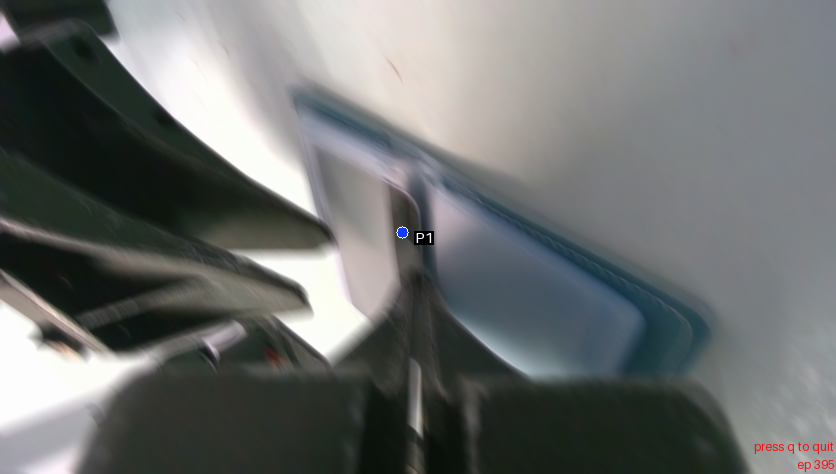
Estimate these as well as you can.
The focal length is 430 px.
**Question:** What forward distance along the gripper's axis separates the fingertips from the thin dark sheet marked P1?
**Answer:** ~0.4 inches

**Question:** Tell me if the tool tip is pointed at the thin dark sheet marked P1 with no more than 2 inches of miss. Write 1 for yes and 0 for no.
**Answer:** 1

